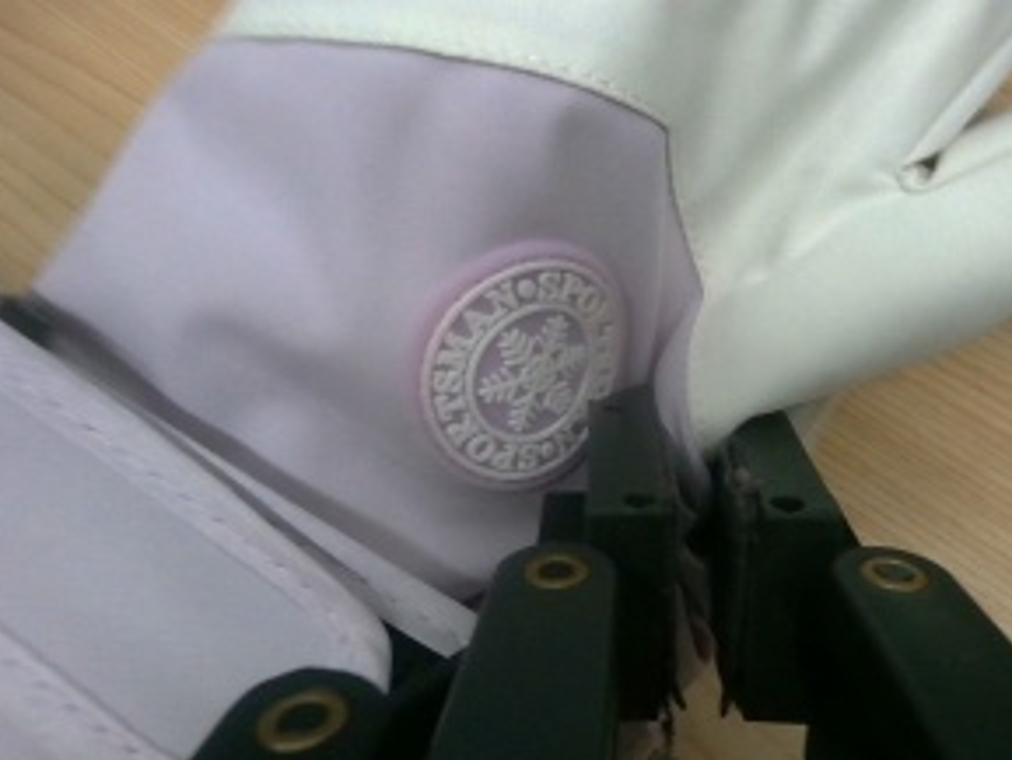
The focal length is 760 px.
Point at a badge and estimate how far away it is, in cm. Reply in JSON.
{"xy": [520, 372], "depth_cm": 8.3}
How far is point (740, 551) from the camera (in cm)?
7.8
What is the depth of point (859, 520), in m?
0.14
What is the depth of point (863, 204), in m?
0.09
